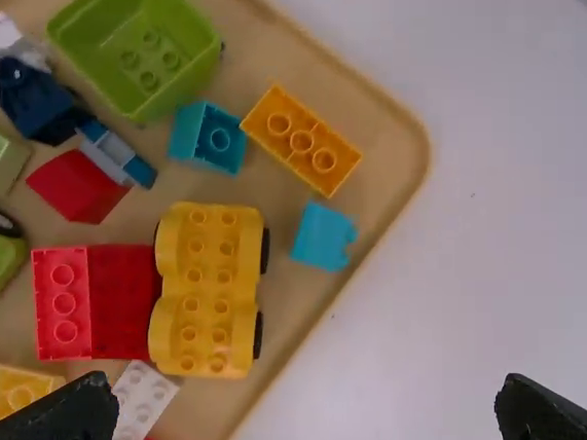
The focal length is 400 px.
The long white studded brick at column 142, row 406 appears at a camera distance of twenty-three centimetres.
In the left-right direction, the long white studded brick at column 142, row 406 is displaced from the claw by nine centimetres to the left.
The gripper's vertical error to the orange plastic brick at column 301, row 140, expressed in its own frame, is three centimetres up.
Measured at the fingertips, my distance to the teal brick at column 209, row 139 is seventeen centimetres.
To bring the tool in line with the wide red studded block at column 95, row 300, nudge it left.
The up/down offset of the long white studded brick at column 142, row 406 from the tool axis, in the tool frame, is eleven centimetres down.
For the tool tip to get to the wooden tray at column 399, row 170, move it six centimetres to the right, one centimetre up and seventeen centimetres forward.
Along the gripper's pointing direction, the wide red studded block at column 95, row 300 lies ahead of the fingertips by twelve centimetres.
